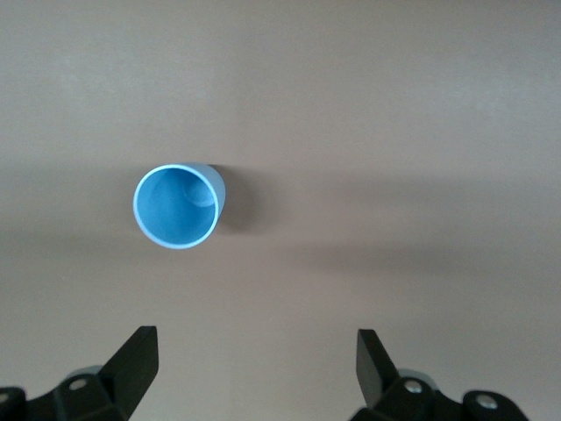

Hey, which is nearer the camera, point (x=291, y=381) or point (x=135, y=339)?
point (x=135, y=339)
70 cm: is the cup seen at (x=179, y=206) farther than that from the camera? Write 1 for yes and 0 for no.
0
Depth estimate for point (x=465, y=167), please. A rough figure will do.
about 40 cm
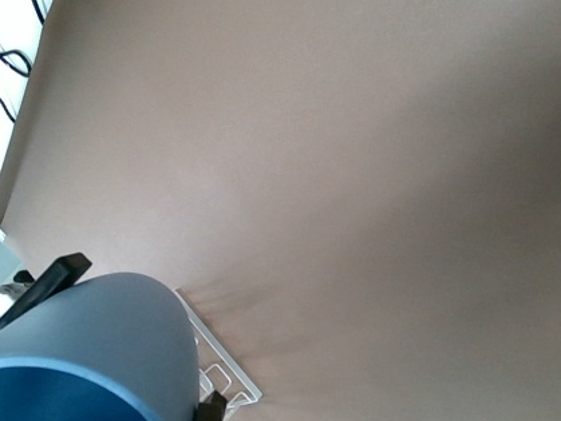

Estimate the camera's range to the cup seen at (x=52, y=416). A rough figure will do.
about 17 cm
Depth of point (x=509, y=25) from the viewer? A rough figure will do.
about 38 cm
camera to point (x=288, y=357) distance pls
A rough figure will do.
about 74 cm
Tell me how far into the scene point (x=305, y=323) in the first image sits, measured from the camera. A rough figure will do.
about 45 cm
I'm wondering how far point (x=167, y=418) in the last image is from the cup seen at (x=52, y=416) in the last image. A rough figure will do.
about 8 cm
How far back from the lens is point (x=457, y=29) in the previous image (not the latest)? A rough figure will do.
about 36 cm
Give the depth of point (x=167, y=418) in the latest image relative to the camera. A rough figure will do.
about 12 cm
